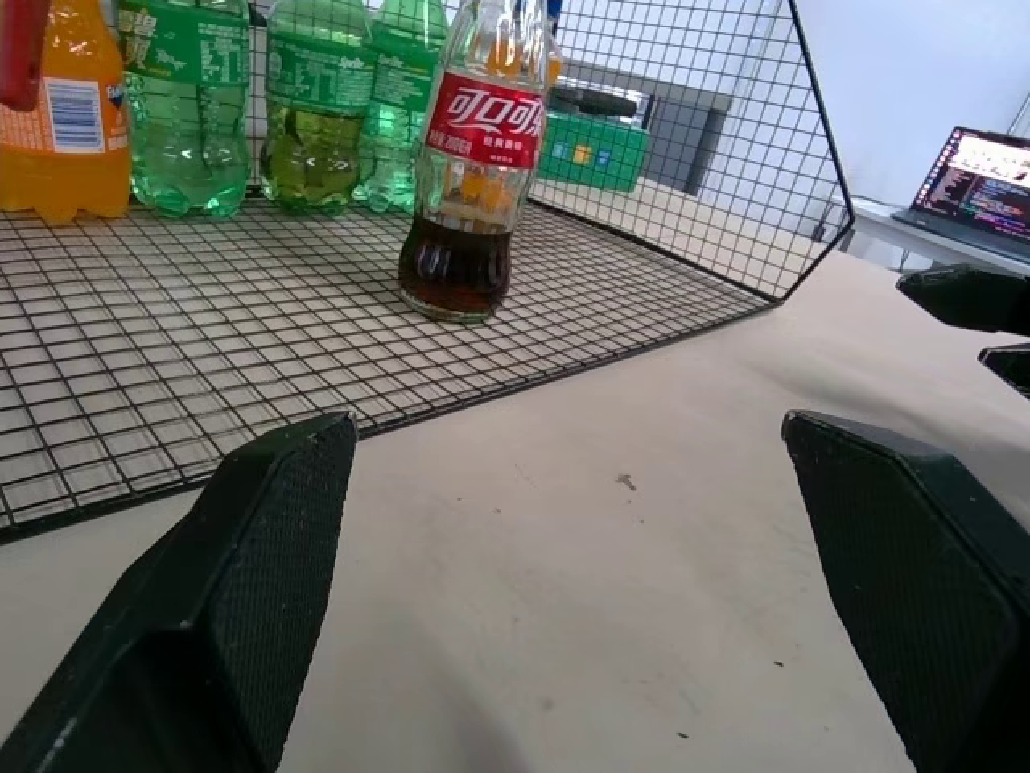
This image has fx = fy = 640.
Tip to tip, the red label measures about 49 millimetres.
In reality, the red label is 33 millimetres wide.
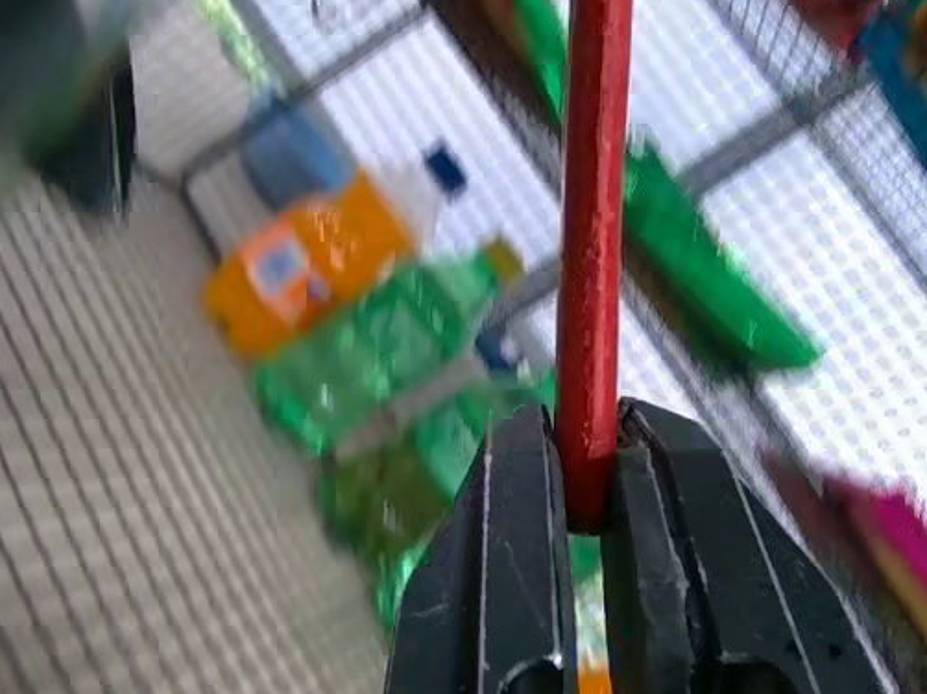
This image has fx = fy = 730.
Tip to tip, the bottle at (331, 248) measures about 166 millimetres.
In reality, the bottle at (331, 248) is 63 millimetres wide.
